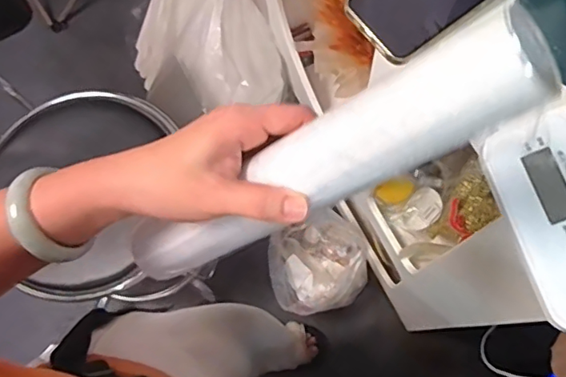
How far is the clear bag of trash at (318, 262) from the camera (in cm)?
132.0
